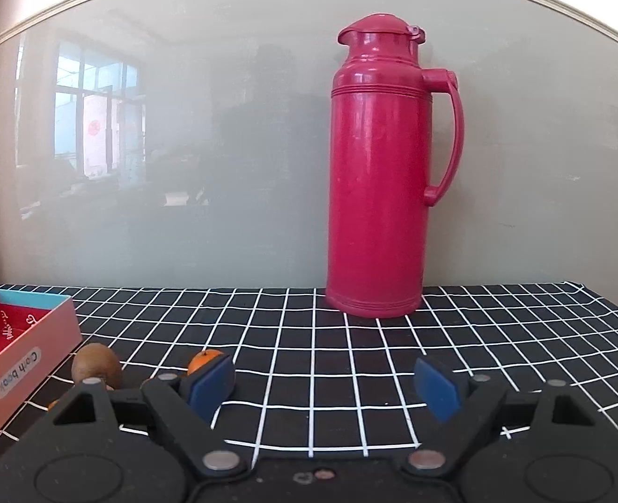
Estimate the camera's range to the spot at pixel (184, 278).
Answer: 0.541m.
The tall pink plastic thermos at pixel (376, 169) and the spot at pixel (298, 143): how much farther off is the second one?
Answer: 0.103m.
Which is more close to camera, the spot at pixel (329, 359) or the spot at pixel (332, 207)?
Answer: The spot at pixel (329, 359).
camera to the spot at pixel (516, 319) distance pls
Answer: 0.400m.
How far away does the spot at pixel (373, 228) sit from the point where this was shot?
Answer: 0.405m.
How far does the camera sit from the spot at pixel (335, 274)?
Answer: 0.447m.
